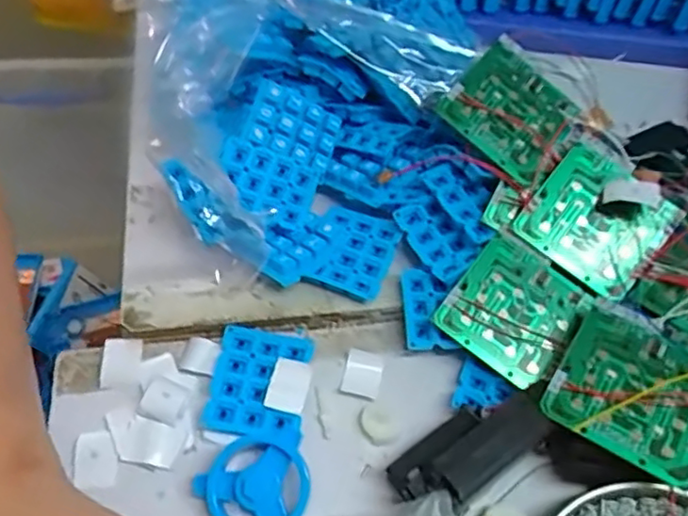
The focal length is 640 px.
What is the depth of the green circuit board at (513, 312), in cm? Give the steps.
Opposite edges: (462, 275), (562, 348)
Physical span: about 6.9 cm
Span in the image = sqrt((562 - 462)^2 + (348 - 275)^2) = 124 px
Depth = focal length * physical span / span in the image = 640 * 6.9 / 124 = 35.6 cm
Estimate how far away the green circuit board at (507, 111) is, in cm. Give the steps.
Opposite edges: (470, 66), (560, 150)
Physical span: about 7.4 cm
Span in the image = sqrt((560 - 470)^2 + (150 - 66)^2) = 123 px
Depth = focal length * physical span / span in the image = 640 * 7.4 / 123 = 38.5 cm
